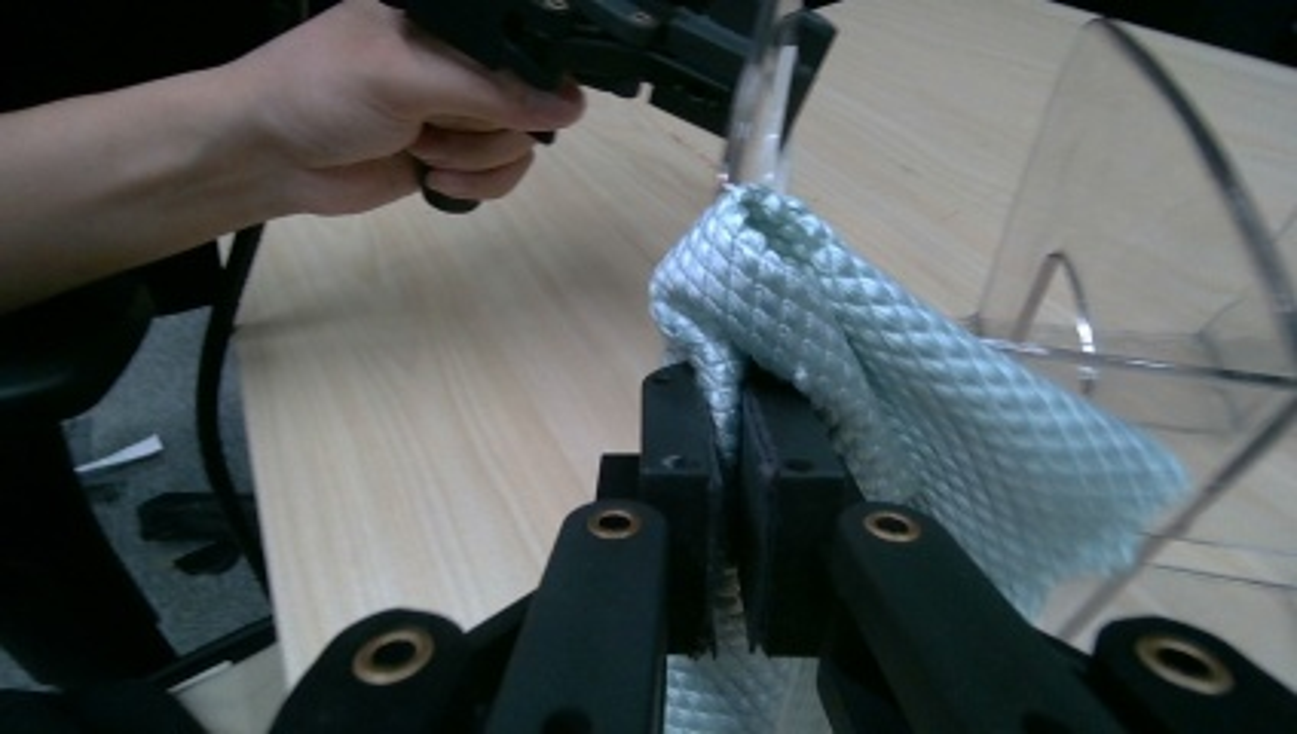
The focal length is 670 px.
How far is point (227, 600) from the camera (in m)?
0.919
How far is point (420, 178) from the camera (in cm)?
25.0
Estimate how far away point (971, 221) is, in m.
0.325
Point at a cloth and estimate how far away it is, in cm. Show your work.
Position in the image: (971, 441)
Edge pixels: (665, 261), (1119, 568)
Apparent size = √((1119 − 665)² + (568 − 261)²) = 548 px
Real size ≈ 7.8 cm
Depth = focal length × real size ÷ apparent size = 670 × 7.8 ÷ 548 = 9.5 cm
